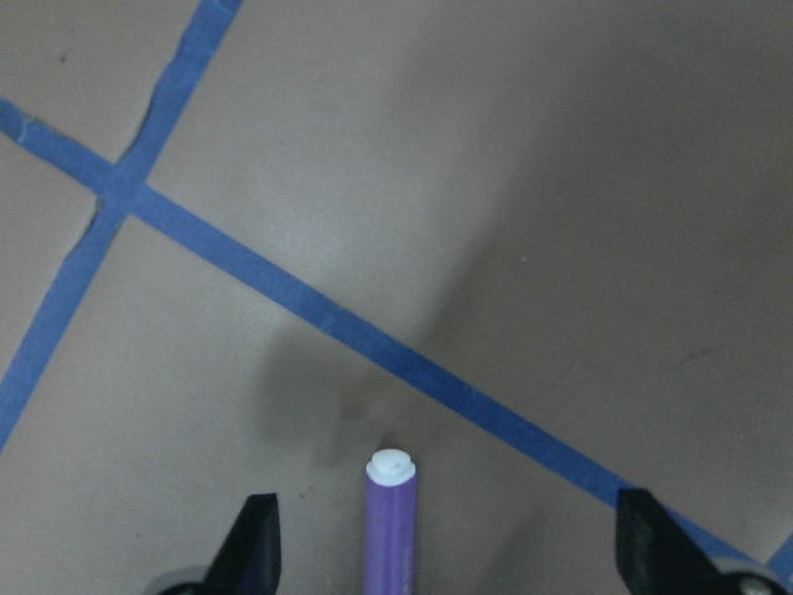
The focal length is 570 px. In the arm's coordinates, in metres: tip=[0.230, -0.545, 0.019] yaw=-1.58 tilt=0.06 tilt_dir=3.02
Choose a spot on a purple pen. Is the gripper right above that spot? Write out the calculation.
Purple pen: at (392, 482)
Going straight down, the gripper lands at: (439, 466)
Gap right in the picture ≈ -0.015 m
Gap up in the picture ≈ 0.001 m
Picture right, in the arm's axes = (cos(yaw), sin(yaw)) = (cos(-1.58), sin(-1.58)) = (-0.009, -1.000)
Picture up, in the arm's axes = (-sin(yaw), cos(yaw)) = (1.000, -0.009)
Move = gap right × picture right + gap up × picture up = -0.015 × (-0.009, -1.000) + 0.001 × (1.000, -0.009) = (0.001, 0.015) m
Target = tip + move = (0.230, -0.545) + (0.001, 0.015) = (0.231, -0.530) m
Length of the move = √(0.001² + 0.015²) = 0.015 m
Lined up (within 0.02 m)? 0.015 < 0.02, so yes
